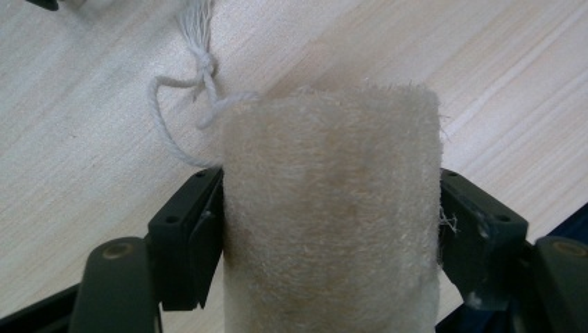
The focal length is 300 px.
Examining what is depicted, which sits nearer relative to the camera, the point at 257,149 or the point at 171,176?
the point at 257,149

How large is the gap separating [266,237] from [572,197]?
0.547 feet

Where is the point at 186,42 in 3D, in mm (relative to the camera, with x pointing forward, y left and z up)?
(105, 38, 43)

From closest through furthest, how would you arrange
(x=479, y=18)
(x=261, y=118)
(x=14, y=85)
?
(x=261, y=118), (x=14, y=85), (x=479, y=18)

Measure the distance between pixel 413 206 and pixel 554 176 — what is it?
0.12m

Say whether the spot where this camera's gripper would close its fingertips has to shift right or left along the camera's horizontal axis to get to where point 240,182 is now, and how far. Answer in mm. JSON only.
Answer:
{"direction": "left", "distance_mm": 23}

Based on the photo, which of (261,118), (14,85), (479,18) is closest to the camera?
(261,118)

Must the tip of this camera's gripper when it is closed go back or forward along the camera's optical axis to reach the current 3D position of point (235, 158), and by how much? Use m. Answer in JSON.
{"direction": "back", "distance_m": 0.040}

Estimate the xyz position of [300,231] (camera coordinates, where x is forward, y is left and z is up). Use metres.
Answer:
(0.066, -0.001, -0.014)

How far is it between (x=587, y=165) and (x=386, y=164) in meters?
0.15

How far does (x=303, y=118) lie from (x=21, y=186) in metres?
0.11

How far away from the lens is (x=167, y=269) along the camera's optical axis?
0.07 m

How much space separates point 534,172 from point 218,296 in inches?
6.18

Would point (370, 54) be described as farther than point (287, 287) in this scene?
Yes

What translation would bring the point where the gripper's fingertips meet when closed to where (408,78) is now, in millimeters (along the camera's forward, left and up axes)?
(8, -37, 43)

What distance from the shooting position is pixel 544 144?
5.53 inches

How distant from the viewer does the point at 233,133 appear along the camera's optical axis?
0.07 meters

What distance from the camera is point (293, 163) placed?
6.5cm

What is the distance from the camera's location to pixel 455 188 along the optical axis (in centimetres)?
8.1

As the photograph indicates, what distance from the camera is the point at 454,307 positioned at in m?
0.15

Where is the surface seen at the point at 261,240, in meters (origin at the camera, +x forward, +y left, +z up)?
(0.071, 0.008, -0.017)

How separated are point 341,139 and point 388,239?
0.083ft

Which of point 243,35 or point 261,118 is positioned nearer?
point 261,118

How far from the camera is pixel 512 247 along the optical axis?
67 mm

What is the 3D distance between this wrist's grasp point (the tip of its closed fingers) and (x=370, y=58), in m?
0.05

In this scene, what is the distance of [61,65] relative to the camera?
0.329 feet

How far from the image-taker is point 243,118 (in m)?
0.07
